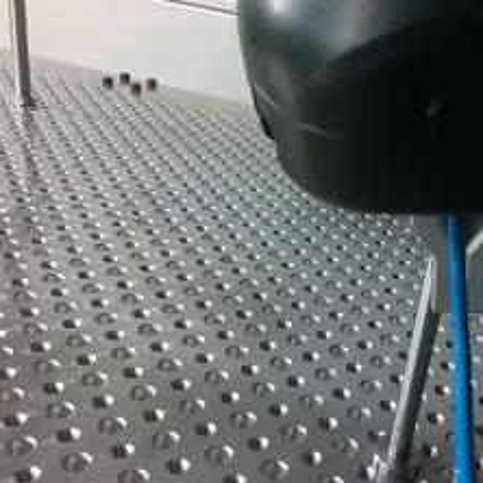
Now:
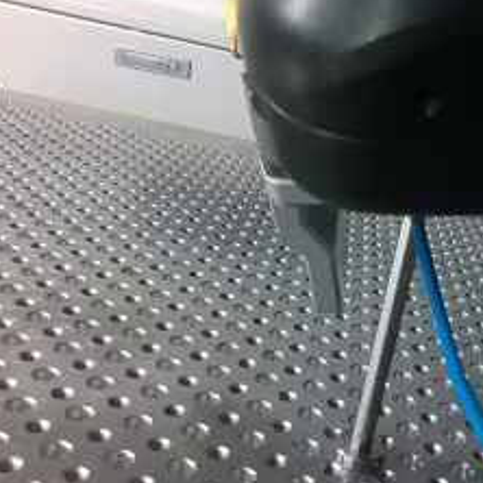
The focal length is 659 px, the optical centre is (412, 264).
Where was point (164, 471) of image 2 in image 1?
[202, 457]
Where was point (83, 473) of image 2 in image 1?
[129, 450]
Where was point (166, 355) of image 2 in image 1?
[237, 343]
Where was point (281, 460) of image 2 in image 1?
[317, 458]
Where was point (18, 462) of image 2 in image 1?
[77, 434]
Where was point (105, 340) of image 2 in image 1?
[186, 325]
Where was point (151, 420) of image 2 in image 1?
[204, 406]
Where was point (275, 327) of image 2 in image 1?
[348, 322]
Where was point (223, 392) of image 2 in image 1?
[279, 384]
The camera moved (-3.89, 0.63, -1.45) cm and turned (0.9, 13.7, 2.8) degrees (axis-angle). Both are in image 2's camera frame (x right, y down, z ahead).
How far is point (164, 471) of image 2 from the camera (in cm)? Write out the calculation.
In image 1: (202, 457)
Lens distortion: small
With the camera's turn undone = (202, 457) rotated by (-0.9, -13.7, -2.8) degrees = (20, 507)
Shift in x = 20 - 164 = -144 px
Pixels from centre = 20 - 412 = -392 px
Depth = (focal length * move right - pixels from centre * move ahead) / shift = (659 * (-3.89) - (-392) * (-1.45)) / (-144) = (-2563.51 - 568.4) / (-144) = -3131.91 / (-144) = 21.7 cm
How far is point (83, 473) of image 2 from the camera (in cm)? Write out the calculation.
In image 1: (129, 450)
Lens distortion: small
With the camera's turn undone = (129, 450) rotated by (-0.9, -13.7, -2.8) degrees = (-74, 510)
Shift in x = -74 - 83 = -157 px
Pixels from centre = -74 - 412 = -486 px
Depth = (focal length * move right - pixels from centre * move ahead) / shift = (659 * (-3.89) - (-486) * (-1.45)) / (-157) = (-2563.51 - 704.7) / (-157) = -3268.21 / (-157) = 20.8 cm
